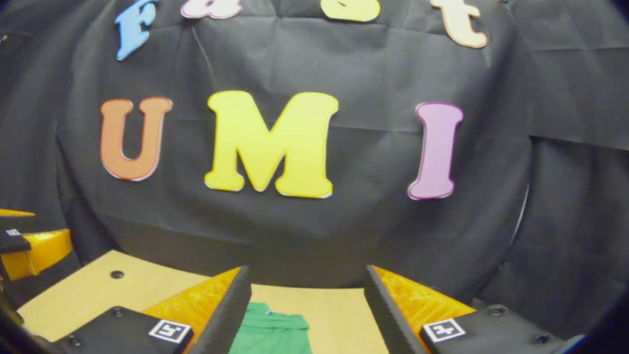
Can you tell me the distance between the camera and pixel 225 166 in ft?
2.11

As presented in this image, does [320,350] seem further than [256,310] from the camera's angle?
No

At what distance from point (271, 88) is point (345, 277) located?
0.69m

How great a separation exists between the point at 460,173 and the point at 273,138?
1.859 ft

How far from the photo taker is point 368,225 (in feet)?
2.18

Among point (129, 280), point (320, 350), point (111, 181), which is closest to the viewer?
point (320, 350)

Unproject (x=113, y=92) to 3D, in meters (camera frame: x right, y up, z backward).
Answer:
(-0.725, 0.336, -0.602)

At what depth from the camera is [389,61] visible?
2.113ft

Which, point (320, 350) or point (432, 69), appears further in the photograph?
point (432, 69)

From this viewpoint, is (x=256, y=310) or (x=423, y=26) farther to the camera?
(x=423, y=26)

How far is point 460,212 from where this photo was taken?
0.67 m

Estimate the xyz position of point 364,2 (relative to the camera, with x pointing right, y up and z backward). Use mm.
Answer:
(185, 689, -632)

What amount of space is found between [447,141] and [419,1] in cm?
62.6

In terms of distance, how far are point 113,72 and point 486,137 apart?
53.40 inches

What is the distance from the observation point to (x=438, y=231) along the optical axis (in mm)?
679

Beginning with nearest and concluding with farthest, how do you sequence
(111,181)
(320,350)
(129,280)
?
(320,350), (129,280), (111,181)

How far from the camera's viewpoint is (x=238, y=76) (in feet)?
2.08

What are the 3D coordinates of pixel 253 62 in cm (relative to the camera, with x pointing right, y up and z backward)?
(-18.0, 38.5, -63.4)

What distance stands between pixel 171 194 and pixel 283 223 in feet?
1.16

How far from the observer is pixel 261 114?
25.34 inches

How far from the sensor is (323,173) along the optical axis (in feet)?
2.13

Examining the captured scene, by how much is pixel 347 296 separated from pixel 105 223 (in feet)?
2.94

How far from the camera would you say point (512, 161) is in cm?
64.4
